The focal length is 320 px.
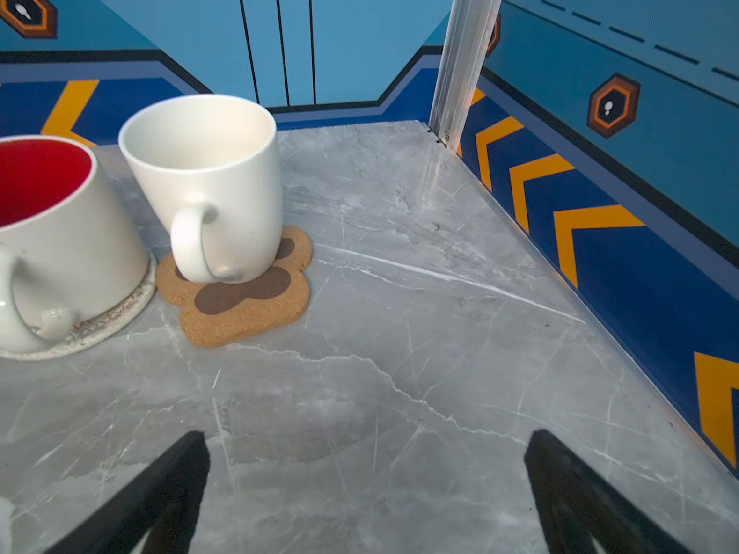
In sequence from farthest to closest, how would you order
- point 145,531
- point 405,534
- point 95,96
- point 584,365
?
point 95,96 > point 584,365 > point 405,534 > point 145,531

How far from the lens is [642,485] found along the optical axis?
18.8 centimetres

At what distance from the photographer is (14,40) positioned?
0.290 metres

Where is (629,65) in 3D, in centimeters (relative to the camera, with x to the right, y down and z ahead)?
(21.4, -16.3, 25.2)

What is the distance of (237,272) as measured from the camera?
0.215 metres

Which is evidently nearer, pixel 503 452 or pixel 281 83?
pixel 503 452

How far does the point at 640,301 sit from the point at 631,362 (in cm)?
5.5

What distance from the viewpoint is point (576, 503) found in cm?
7.5

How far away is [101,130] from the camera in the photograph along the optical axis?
0.364m

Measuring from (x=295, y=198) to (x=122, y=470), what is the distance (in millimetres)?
233

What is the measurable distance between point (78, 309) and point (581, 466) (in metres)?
0.259

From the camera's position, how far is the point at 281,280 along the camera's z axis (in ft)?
0.809

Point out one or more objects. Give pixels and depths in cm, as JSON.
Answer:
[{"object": "cream mug", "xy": [210, 179], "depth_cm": 15.8}]

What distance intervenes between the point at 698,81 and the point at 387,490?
1.075 ft

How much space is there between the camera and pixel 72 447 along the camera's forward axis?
17.6cm

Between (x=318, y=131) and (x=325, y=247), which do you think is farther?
(x=318, y=131)

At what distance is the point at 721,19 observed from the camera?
20.1cm

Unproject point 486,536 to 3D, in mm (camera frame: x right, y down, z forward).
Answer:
(61, 126, 168)
